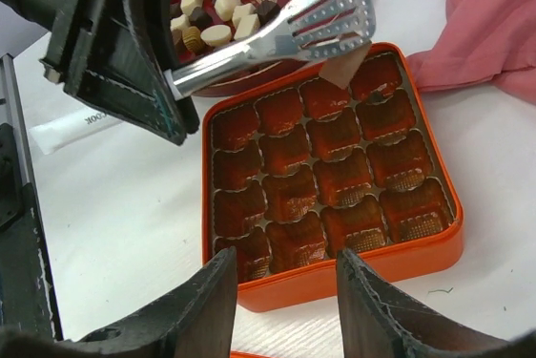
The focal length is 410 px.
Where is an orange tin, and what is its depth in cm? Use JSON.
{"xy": [326, 179], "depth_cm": 34.1}
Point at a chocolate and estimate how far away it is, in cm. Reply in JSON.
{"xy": [200, 17], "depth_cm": 52.7}
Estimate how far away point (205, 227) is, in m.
0.317
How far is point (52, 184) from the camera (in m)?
0.513
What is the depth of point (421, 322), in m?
0.081
